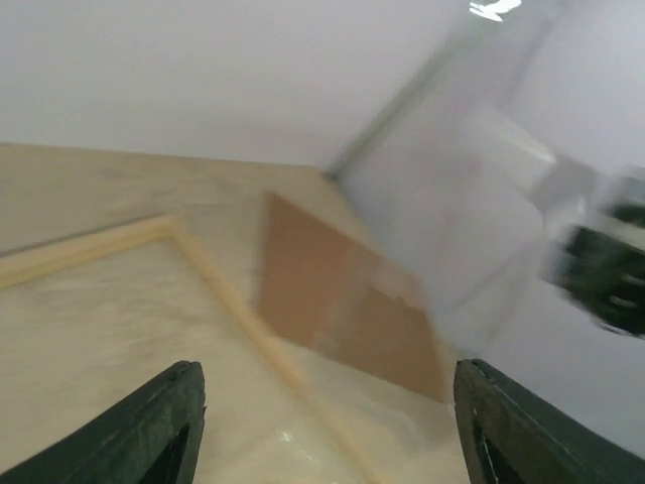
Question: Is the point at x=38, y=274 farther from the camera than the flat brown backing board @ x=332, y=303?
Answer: no

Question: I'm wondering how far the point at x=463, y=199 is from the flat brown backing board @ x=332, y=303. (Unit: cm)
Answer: 39.1

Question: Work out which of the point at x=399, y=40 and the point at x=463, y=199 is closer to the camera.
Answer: point at x=399, y=40

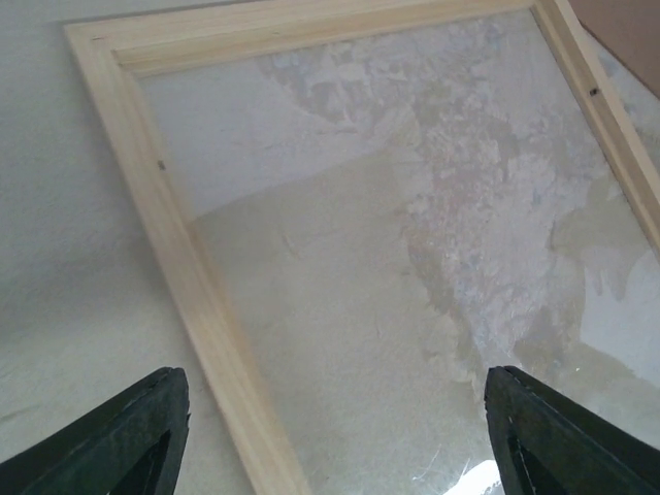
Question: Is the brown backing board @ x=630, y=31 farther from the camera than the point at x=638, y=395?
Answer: yes

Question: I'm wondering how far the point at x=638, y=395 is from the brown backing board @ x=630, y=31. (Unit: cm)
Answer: 30.6

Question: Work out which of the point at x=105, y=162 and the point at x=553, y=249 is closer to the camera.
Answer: point at x=105, y=162

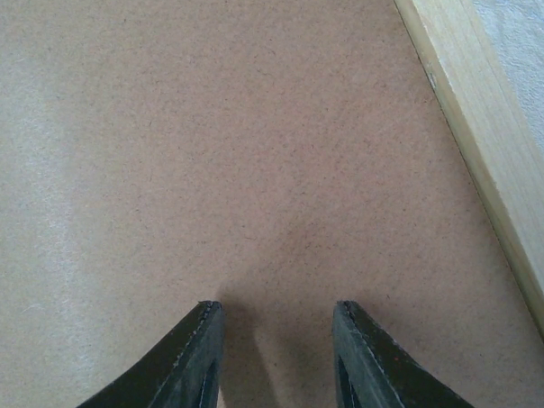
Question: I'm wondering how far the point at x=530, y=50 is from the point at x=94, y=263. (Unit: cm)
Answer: 14.6

